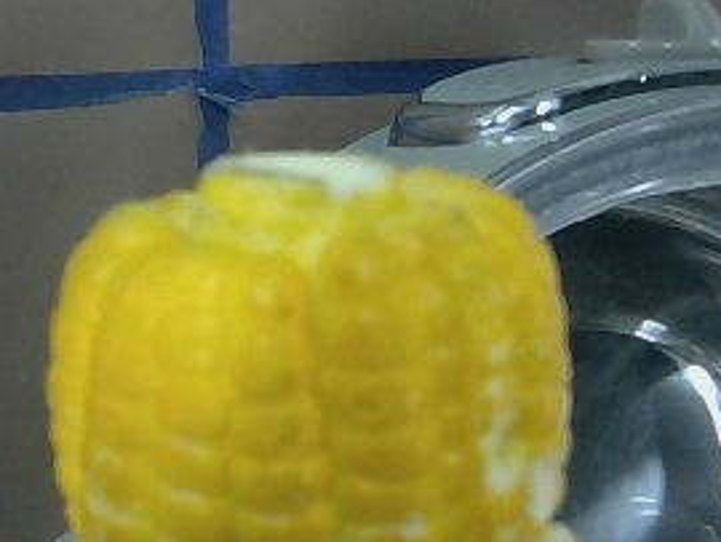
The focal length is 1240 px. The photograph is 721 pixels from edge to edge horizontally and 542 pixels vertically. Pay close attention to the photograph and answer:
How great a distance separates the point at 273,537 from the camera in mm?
110

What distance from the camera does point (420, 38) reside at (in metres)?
0.369

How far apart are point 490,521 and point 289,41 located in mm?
258

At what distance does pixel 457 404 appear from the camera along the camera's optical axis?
0.114m

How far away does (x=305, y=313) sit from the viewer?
11.0cm

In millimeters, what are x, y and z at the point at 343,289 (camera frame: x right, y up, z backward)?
(-2, -2, -111)

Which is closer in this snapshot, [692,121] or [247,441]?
[247,441]

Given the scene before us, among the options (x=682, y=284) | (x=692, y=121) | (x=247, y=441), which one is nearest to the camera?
(x=247, y=441)

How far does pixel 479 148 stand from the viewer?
257mm

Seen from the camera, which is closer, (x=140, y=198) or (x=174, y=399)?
(x=174, y=399)

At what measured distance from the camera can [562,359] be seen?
0.407ft

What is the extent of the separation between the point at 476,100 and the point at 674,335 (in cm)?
11.0

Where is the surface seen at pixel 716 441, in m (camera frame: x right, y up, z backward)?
(0.099, -0.048, -0.364)

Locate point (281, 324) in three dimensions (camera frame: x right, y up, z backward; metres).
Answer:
(-0.007, -0.005, -0.109)

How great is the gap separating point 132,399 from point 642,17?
29.9cm

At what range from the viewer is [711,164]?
0.258m

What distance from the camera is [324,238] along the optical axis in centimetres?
11.4

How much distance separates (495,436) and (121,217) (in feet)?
0.140

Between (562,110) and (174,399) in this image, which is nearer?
(174,399)

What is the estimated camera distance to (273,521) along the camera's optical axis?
0.359 ft

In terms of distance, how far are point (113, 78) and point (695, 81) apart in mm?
160

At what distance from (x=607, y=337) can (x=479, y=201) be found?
0.785 feet

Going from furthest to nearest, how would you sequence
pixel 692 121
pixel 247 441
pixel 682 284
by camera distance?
pixel 682 284, pixel 692 121, pixel 247 441
